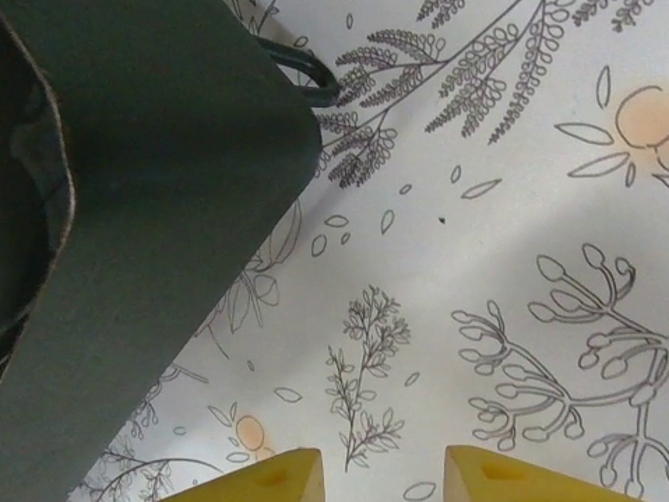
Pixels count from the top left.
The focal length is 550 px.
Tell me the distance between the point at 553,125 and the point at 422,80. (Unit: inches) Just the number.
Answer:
1.1
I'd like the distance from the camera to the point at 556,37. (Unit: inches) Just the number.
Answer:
3.8
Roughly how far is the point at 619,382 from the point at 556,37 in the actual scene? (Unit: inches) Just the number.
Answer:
2.6
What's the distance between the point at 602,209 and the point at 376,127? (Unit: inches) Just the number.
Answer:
2.0
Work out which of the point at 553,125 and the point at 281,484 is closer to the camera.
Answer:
point at 281,484
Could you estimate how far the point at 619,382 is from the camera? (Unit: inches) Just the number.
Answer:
4.0
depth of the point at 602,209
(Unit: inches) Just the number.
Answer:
3.9
